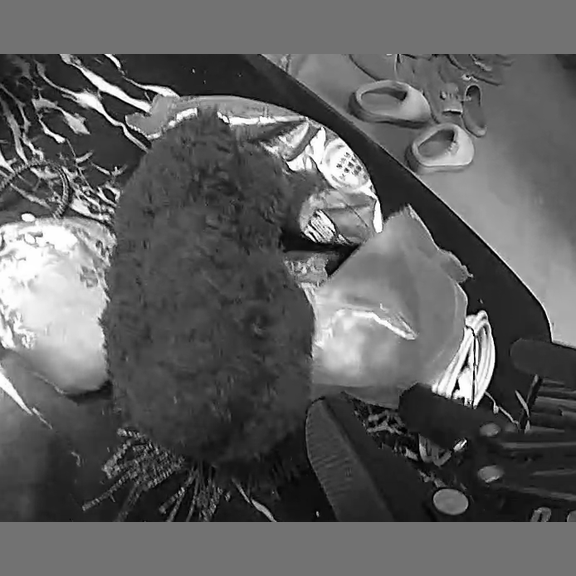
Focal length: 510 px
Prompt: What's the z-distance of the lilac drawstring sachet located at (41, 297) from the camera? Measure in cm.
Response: Around 14.9cm.

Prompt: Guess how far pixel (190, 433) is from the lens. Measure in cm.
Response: Approximately 12.9cm.

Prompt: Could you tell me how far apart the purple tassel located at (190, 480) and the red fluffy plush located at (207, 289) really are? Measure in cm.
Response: Around 9.4cm.

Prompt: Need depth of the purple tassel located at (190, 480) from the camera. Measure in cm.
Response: Estimated at 18.7cm.

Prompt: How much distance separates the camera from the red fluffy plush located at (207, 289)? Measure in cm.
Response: It's about 13.1cm away.

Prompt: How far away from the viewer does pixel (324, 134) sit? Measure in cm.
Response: The camera is 19.9cm from pixel (324, 134).

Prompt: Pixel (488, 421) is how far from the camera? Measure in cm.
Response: Estimated at 17.0cm.

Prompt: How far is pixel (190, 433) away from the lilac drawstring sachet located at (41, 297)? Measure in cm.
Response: Straight line: 6.7cm.

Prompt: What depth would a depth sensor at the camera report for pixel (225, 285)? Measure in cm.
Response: Around 13.3cm.

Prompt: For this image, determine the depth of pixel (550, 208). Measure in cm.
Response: Around 153.6cm.

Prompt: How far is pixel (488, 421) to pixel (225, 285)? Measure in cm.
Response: I'd say 10.9cm.

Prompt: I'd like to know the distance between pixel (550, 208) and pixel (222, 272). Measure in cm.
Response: Roughly 169.2cm.

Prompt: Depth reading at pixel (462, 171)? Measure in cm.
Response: Looks like 138.9cm.

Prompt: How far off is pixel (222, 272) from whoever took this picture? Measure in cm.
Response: It's 13.5cm away.

